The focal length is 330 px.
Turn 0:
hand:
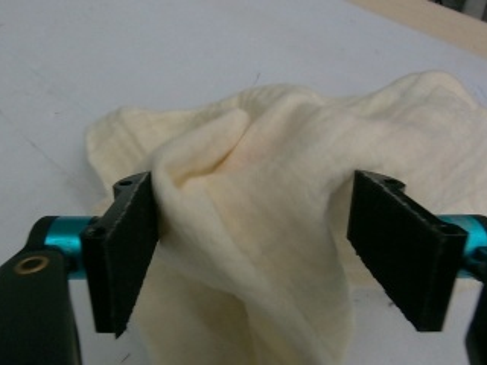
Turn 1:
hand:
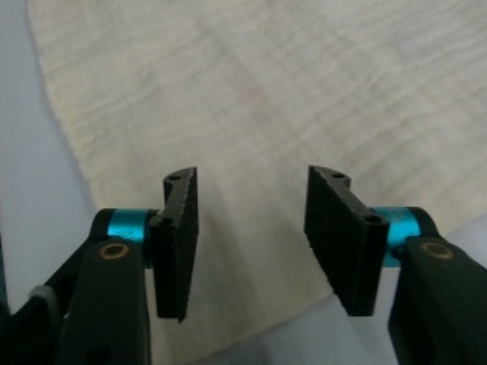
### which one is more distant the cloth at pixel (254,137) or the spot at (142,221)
the cloth at pixel (254,137)

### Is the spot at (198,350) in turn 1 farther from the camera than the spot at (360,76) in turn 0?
no

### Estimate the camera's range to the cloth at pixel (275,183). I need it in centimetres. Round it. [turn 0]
about 11cm

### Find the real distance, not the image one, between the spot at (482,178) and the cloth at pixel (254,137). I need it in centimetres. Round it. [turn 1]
about 8cm

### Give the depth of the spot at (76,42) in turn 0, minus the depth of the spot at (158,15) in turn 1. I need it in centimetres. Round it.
6cm

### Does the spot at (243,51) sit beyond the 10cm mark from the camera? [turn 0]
yes

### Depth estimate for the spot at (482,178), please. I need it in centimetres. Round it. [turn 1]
about 12cm

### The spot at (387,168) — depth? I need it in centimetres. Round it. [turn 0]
about 12cm

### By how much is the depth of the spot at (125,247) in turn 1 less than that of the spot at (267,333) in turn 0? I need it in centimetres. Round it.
3cm

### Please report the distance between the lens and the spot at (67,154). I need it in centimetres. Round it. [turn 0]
about 18cm

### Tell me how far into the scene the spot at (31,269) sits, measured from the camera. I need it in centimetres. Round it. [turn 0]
about 6cm

